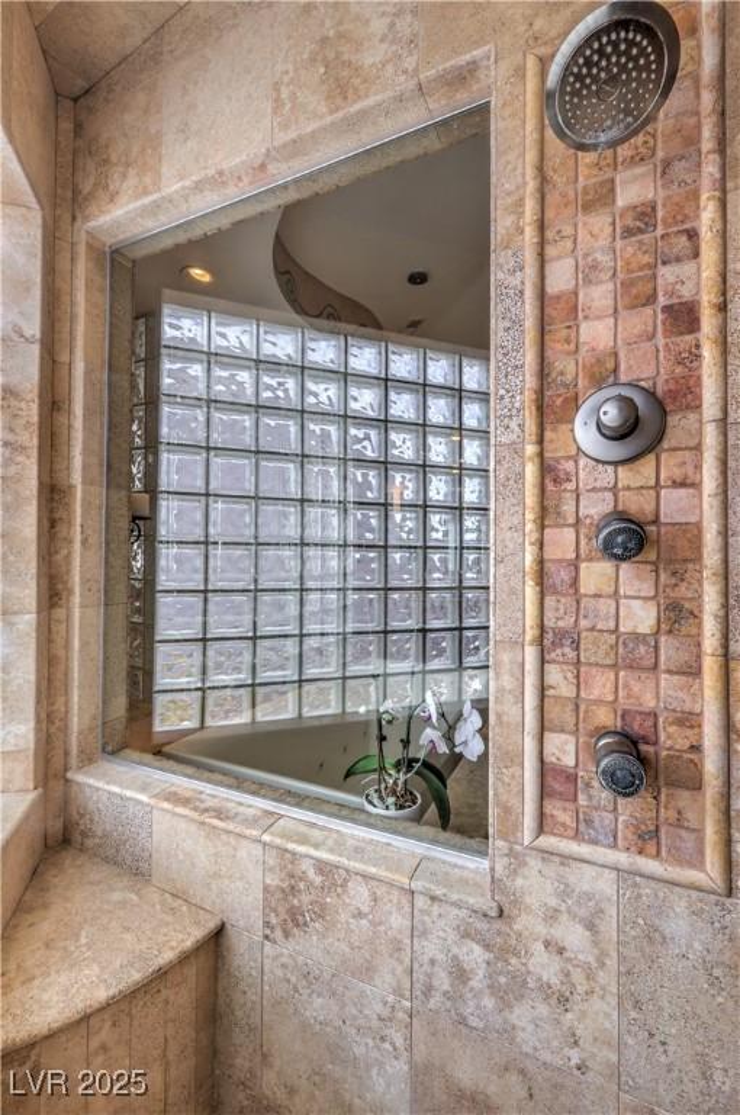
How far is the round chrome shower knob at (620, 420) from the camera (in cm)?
73.8
